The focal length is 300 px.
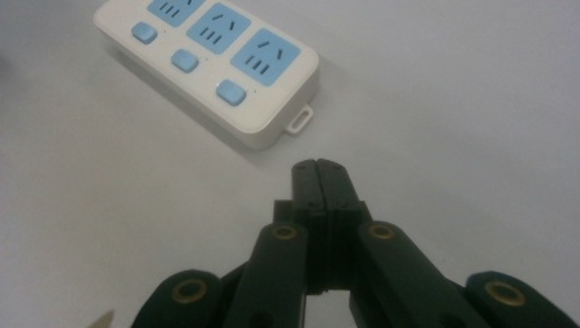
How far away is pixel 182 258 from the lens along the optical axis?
18.4cm

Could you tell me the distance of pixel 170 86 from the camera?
206 millimetres

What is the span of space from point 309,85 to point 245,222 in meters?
0.096

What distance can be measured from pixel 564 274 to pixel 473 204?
56 mm

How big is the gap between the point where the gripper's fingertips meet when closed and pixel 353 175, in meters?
0.085

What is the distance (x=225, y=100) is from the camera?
0.600 ft

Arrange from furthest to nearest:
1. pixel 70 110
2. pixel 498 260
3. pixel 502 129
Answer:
1. pixel 70 110
2. pixel 502 129
3. pixel 498 260

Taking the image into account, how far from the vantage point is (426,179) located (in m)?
0.186

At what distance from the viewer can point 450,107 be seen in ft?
0.656

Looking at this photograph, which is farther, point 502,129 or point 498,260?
point 502,129

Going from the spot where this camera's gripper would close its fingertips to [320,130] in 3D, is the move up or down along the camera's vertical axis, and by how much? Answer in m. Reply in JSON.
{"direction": "up", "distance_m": 0.029}

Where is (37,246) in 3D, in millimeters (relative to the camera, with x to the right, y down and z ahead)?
(-167, 55, 195)

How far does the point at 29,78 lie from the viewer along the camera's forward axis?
24.2 centimetres

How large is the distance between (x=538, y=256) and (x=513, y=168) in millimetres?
52

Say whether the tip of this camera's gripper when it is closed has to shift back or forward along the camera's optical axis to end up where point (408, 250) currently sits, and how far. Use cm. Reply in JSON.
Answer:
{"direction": "back", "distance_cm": 4.8}

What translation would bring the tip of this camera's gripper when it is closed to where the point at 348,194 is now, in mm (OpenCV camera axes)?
(8, 2, -28)

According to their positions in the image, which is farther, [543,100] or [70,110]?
[70,110]

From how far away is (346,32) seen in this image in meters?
0.228

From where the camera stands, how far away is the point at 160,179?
0.202 m

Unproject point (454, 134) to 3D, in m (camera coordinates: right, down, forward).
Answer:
(0.108, -0.019, 0.194)

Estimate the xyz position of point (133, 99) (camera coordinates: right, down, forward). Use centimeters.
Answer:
(-11.9, -4.9, 22.6)

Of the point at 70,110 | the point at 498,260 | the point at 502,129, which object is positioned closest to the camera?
the point at 498,260

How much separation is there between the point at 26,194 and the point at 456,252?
0.938 feet

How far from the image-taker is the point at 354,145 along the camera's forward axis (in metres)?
0.198

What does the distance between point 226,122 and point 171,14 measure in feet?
0.315

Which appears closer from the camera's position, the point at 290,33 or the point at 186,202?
the point at 186,202
